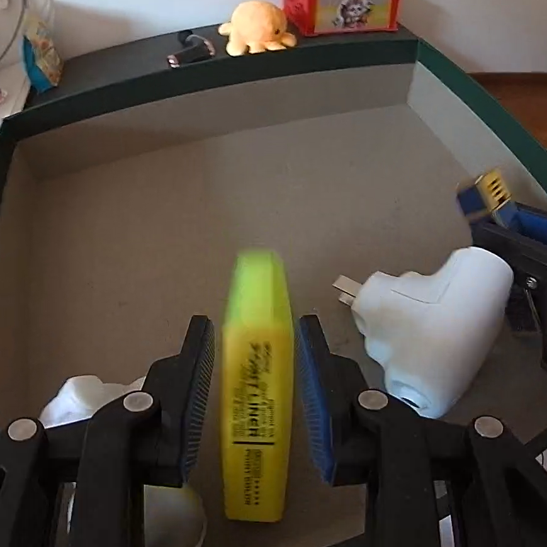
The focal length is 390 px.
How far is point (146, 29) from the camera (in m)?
1.07
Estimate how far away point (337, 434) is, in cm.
6.9
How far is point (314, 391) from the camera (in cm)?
8.5
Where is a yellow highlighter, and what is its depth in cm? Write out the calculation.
Location: (257, 337)
Edge pixels: (222, 386), (293, 386)
Size in pixels = 293 − 222 = 71 px
Real size ≈ 1.9 cm
Depth = focal length × real size ÷ size in pixels = 390 × 1.9 ÷ 71 = 10.4 cm
